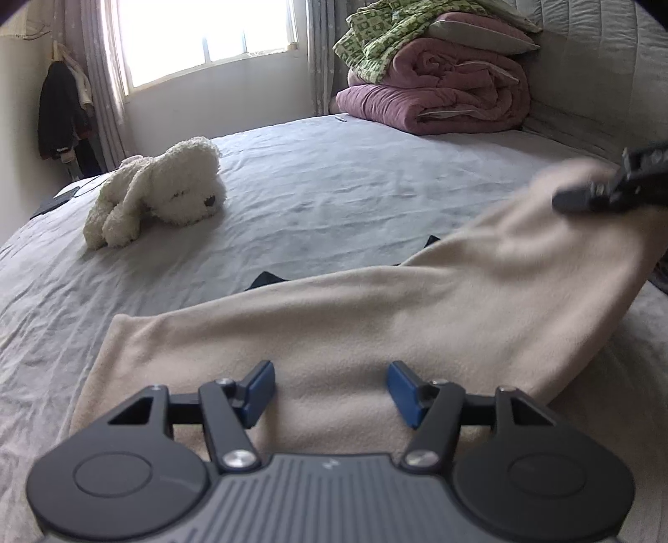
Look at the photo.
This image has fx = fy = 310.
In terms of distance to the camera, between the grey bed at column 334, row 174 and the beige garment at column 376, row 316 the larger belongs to the grey bed.
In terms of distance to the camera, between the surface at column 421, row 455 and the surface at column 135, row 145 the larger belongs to the surface at column 135, row 145.
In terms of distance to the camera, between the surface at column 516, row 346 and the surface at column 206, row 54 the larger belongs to the surface at column 206, row 54.
